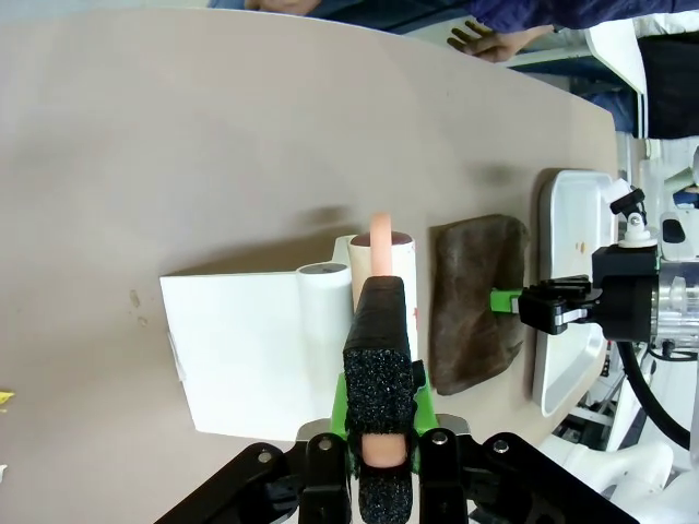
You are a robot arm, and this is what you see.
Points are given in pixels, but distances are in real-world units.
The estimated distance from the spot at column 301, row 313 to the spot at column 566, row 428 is 96.5 in.
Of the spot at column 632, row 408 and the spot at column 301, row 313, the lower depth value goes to the spot at column 301, row 313.
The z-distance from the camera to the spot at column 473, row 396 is 16.8 in.
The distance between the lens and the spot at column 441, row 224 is 13.8 in.
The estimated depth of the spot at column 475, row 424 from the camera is 17.4 in.
